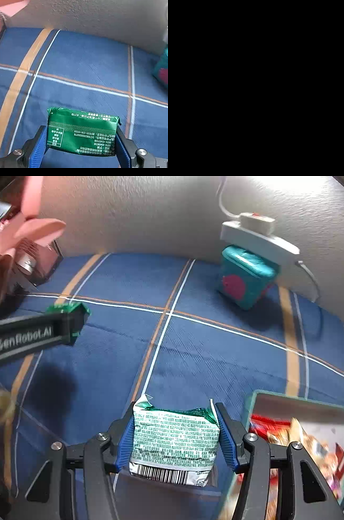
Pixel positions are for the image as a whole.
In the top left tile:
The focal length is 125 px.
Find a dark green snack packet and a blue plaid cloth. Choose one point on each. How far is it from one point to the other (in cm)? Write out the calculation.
Dark green snack packet: pixel (83, 131), depth ≈ 10.8 cm
Blue plaid cloth: pixel (79, 78), depth ≈ 24.5 cm
Gap across the image ≈ 6.6 cm
Depth gap = 24.5 − 10.8 = 13.7 cm
Total distance = √(gap across the image² + depth gap²) = √(6.6² + 13.7²) = 15.2 cm
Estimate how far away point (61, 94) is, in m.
0.23
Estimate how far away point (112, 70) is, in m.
0.26
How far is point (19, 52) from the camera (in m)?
0.27
